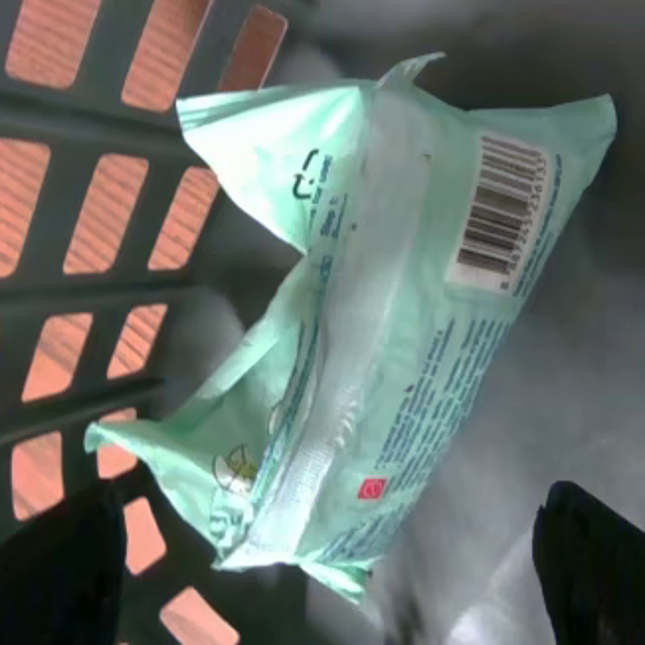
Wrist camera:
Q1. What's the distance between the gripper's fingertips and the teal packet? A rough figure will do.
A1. 2 inches

